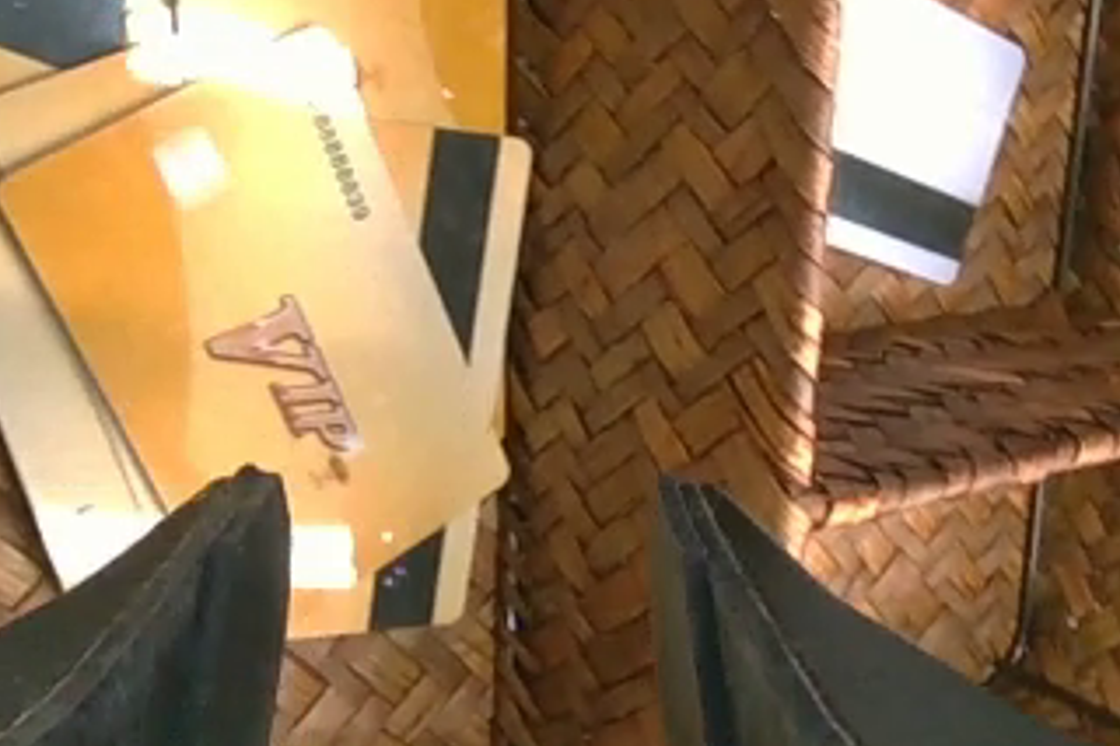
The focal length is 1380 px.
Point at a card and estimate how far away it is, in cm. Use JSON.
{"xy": [925, 78], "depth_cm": 28.3}
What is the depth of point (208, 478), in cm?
21.2
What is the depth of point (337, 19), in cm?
20.6
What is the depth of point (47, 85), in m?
0.188
